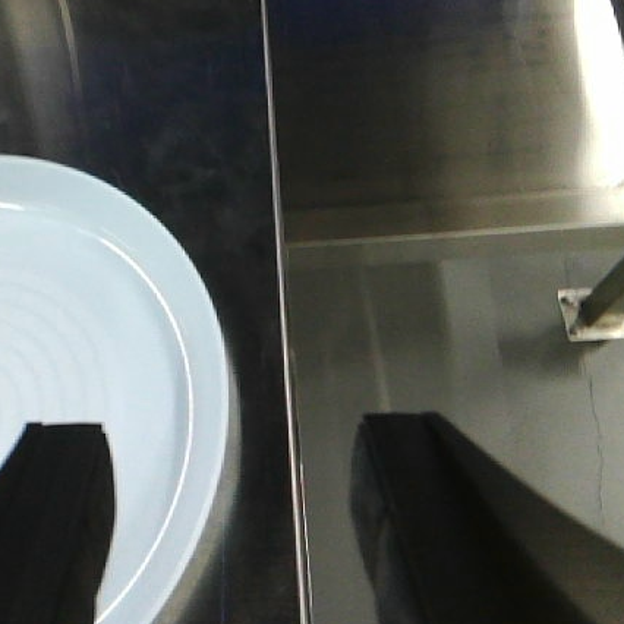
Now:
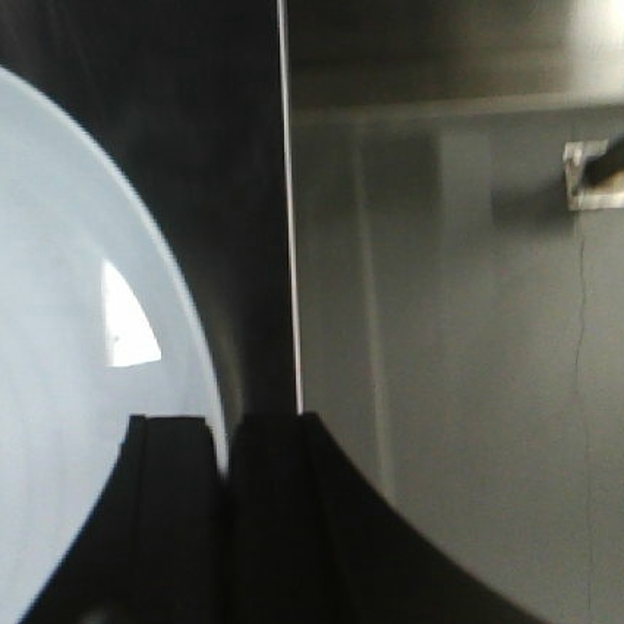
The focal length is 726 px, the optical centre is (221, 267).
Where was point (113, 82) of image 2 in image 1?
[156, 116]
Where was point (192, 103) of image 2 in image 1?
[207, 126]
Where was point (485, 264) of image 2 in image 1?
[497, 402]
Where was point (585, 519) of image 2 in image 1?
out of view
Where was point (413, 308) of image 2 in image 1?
hidden
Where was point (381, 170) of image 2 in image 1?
[392, 316]
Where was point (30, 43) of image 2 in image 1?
[103, 96]
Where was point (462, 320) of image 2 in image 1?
hidden
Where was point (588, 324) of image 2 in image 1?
[604, 461]
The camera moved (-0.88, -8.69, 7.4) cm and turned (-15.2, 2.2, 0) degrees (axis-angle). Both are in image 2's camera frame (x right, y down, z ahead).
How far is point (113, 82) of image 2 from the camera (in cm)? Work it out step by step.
Match in image 1: (156, 116)
Lens distortion: small
Without the rotation = (156, 116) rotated by (15.2, -2.2, 0) degrees = (120, -103)
Parallax in y = -103 - 82 = -185 px
Pixels from centre = -103 - 267 = -370 px
Depth = (focal length × move down - pixels from centre × move ahead) / parallax = (726 × (-8.69) - (-370) × 7.4) / (-185) = (-6308.94 - (-2738)) / (-185) = -3570.94 / (-185) = 19.3 cm
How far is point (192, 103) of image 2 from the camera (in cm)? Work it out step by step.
Match in image 1: (207, 126)
Lens distortion: small
Without the rotation = (207, 126) rotated by (15.2, -2.2, 0) degrees = (176, -91)
Parallax in y = -91 - 103 = -194 px
Pixels from centre = -91 - 267 = -358 px
Depth = (focal length × move down - pixels from centre × move ahead) / parallax = (726 × (-8.69) - (-358) × 7.4) / (-194) = (-6308.94 - (-2649.2)) / (-194) = -3659.74 / (-194) = 18.9 cm
